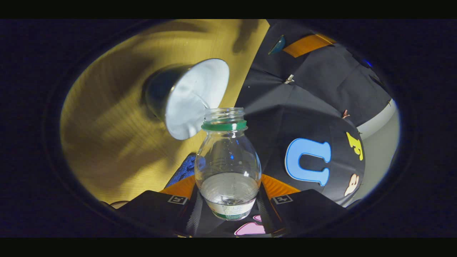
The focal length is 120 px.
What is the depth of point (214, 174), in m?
0.09
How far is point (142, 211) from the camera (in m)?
0.05
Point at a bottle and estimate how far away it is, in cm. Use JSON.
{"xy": [227, 162], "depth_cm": 9.0}
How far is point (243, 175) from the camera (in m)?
0.09
